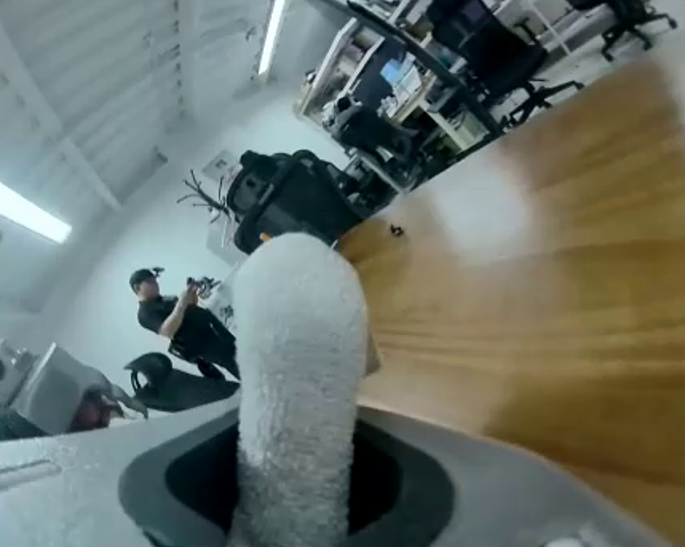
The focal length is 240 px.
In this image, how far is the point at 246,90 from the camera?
3045mm

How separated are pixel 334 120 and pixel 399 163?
2.339 feet

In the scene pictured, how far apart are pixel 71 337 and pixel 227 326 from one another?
2.180 metres

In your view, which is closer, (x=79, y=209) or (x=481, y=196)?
(x=481, y=196)

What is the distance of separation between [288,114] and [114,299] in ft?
11.586

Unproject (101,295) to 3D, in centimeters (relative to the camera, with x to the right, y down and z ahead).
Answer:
(-271.5, 24.5, 191.1)

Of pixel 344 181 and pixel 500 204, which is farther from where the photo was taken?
pixel 344 181

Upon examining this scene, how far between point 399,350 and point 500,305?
94mm

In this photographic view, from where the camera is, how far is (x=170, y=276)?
7.524 feet

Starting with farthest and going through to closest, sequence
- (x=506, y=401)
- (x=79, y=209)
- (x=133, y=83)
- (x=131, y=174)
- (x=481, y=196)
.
(x=131, y=174) > (x=79, y=209) > (x=133, y=83) > (x=481, y=196) > (x=506, y=401)

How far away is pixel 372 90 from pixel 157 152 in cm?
281.9

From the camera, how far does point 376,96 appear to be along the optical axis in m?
2.487

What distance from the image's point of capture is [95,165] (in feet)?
5.141

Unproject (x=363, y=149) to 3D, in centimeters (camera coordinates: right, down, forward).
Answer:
(22.8, -118.7, 220.4)

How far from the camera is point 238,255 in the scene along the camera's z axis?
2.301 meters

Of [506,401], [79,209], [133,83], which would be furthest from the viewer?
[79,209]

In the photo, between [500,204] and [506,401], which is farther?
[500,204]

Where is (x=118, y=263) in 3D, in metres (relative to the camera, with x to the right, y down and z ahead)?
(-2.545, -0.132, 2.053)

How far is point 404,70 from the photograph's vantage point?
1890 millimetres

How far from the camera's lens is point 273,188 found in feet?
2.877

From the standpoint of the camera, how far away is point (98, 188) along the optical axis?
162.4cm

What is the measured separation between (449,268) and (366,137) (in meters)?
2.157

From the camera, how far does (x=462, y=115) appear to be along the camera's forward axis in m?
2.152
